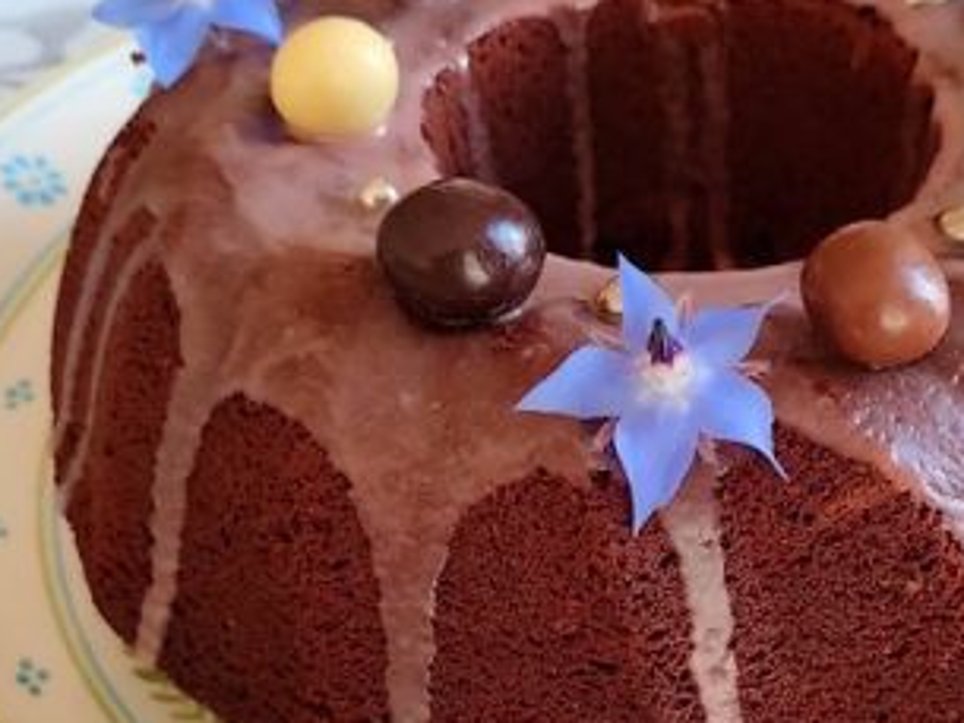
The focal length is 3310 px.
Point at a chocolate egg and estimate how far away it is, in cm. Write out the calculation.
Pixel: (459, 254)
Edge pixels: (377, 250), (545, 257)
Span in the image = sqrt((545 - 377)**2 + (257 - 250)**2) = 168 px
Physical span ~ 2.7 cm
Distance = focal length * physical span / span in the image = 3310 * 2.7 / 168 = 53.2 cm
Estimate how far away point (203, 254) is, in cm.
56.8
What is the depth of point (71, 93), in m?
0.72
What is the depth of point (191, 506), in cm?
57.2
